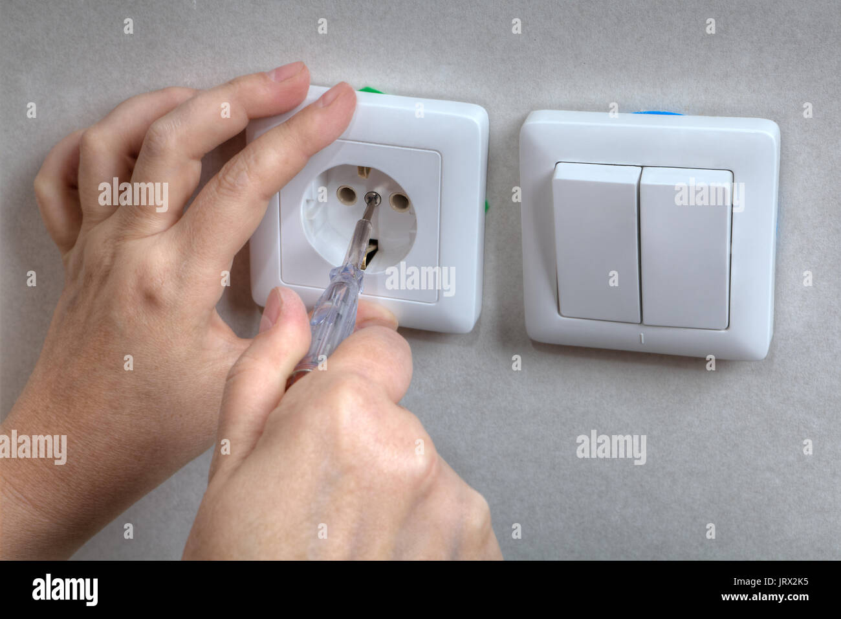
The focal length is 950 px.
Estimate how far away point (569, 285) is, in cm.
32.7
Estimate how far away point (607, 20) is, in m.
0.308
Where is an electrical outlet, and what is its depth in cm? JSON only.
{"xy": [404, 217], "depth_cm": 35.1}
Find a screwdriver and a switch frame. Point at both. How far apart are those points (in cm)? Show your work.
Screwdriver: at (338, 297), depth ≈ 32.6 cm
Switch frame: at (656, 150), depth ≈ 30.5 cm
Offset in the image plane ≈ 11.4 cm
Depth offset = 32.6 - 30.5 = 2.1 cm
Straight-line distance = sqrt(offset in the image plane^2 + depth offset^2) = sqrt(11.4^2 + 2.1^2) = 11.6 cm
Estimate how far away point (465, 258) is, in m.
0.339
